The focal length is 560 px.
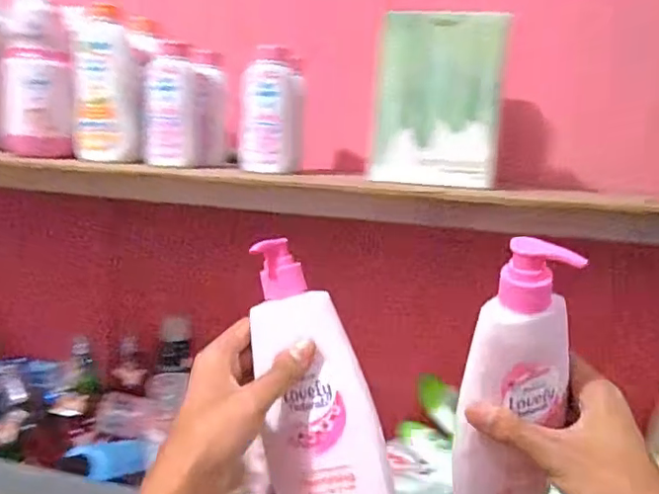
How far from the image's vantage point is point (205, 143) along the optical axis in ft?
1.900

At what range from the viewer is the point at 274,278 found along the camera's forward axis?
402mm

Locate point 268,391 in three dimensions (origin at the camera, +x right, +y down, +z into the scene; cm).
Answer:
(-4.0, 9.3, 36.2)

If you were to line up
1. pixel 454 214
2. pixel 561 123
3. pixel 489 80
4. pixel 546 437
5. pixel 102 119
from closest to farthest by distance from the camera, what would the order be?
pixel 546 437 → pixel 489 80 → pixel 102 119 → pixel 454 214 → pixel 561 123

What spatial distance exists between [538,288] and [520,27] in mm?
557

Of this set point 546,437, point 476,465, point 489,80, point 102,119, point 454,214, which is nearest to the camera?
point 546,437

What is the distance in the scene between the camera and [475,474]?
41.4cm

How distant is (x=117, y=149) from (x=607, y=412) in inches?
18.76

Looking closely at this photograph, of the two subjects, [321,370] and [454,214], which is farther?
[454,214]

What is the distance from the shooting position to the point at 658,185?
754 mm

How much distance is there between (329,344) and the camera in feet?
1.296

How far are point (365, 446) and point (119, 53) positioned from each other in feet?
1.430

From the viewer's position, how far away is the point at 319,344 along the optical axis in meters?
0.394

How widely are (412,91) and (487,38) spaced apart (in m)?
0.077

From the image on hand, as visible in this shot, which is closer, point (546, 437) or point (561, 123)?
point (546, 437)

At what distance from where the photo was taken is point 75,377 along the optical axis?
739 mm

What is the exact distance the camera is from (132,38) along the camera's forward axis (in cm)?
56.4

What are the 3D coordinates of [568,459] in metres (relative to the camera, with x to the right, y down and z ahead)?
(0.151, 0.135, 0.369)

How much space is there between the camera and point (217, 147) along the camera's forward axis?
23.83 inches

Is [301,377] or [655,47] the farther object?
[655,47]

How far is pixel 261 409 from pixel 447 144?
0.972 ft

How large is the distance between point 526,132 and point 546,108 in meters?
0.152

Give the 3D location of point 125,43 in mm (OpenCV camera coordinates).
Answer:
(-205, -204, 555)
